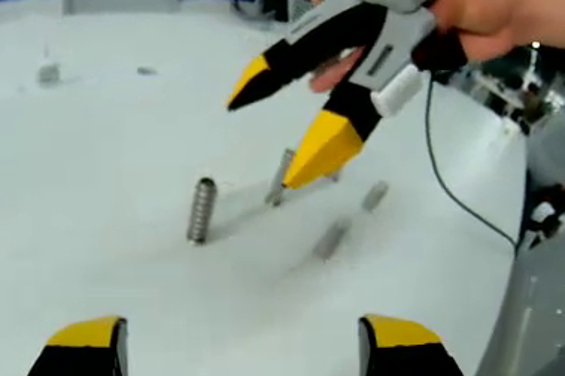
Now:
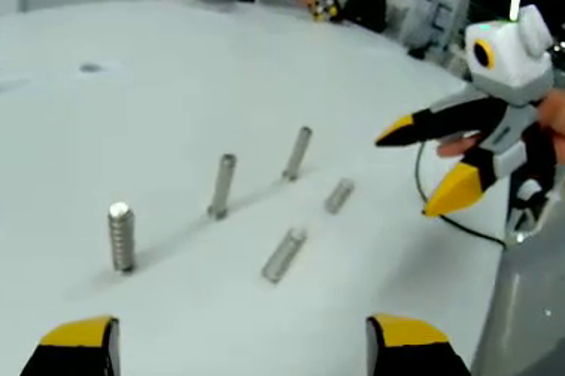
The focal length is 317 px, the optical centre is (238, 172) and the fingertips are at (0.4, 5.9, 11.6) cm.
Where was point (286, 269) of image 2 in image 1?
[331, 256]
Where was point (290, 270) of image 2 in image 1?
[335, 253]
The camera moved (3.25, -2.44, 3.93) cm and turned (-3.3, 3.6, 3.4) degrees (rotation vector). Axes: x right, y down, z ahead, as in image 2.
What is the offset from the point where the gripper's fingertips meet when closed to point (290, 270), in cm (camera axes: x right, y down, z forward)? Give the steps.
In image 1: (335, 253)
Lens distortion: small
Without the rotation = (335, 253) rotated by (3.3, -3.6, -3.4) degrees = (316, 227)
Parallax in y = 227 - 270 = -43 px
Pixels from centre = 227 - 172 = 55 px
Depth = (focal length * move down - pixels from centre * move ahead) / parallax = (317 * (-2.44) - 55 * 3.93) / (-43) = (-773.48 - 216.15) / (-43) = -989.63 / (-43) = 23.0 cm
Right of the camera: about 4.0 cm
Down from the camera: about 7.4 cm
From the fingertips = (right, down, depth) - fingertips = (4.0, 7.4, 23.0) - (0.4, 5.9, 11.6) = (3.6, 1.5, 11.4) cm
Between the fingers? no
